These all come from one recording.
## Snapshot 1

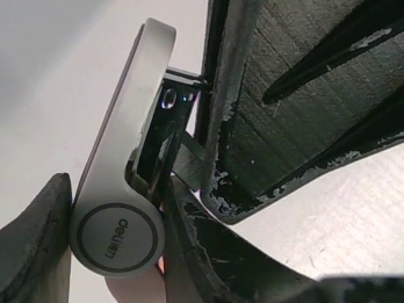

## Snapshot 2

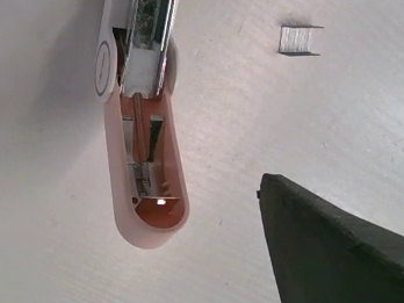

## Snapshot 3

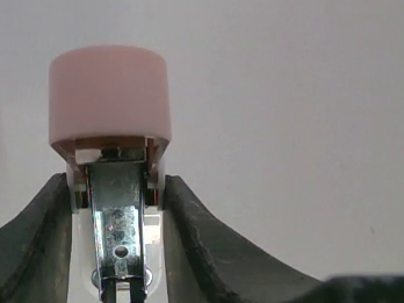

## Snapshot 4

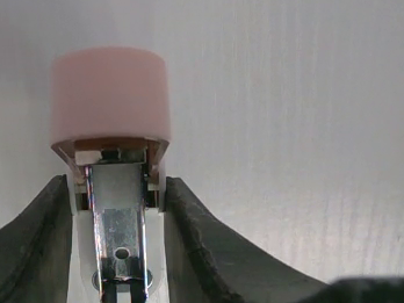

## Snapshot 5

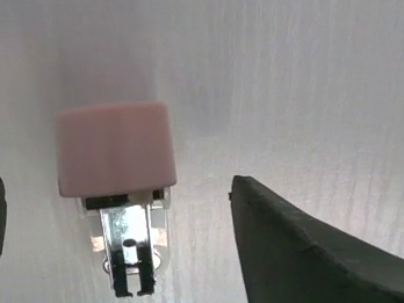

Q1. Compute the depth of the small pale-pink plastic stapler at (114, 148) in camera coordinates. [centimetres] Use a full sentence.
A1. In camera coordinates, the small pale-pink plastic stapler at (114, 148) has a depth of 11.2 centimeters.

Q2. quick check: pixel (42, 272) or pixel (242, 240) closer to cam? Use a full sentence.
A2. Between pixel (42, 272) and pixel (242, 240), the lens is nearest to pixel (242, 240).

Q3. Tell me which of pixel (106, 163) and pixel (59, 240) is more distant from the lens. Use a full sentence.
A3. Depth comparison of pixel (106, 163) and pixel (59, 240): the farther is pixel (59, 240).

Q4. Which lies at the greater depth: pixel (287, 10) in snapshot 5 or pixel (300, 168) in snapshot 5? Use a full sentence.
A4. When pixel (287, 10) in snapshot 5 and pixel (300, 168) in snapshot 5 are compared by camera distance, the farther is pixel (300, 168) in snapshot 5.

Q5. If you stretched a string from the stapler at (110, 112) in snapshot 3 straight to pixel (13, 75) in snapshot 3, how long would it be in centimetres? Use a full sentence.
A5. The Euclidean distance from the stapler at (110, 112) in snapshot 3 to pixel (13, 75) in snapshot 3 measures 11.6 centimeters.

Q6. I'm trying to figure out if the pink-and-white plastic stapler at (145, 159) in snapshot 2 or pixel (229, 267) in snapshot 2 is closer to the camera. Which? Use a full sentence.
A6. In the depth comparison of the pink-and-white plastic stapler at (145, 159) in snapshot 2 and pixel (229, 267) in snapshot 2, the closer one is the pink-and-white plastic stapler at (145, 159) in snapshot 2.

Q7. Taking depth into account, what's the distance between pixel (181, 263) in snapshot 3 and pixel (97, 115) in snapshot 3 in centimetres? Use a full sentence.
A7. The estimated distance from pixel (97, 115) in snapshot 3 to pixel (181, 263) in snapshot 3 is 4.8 centimeters.

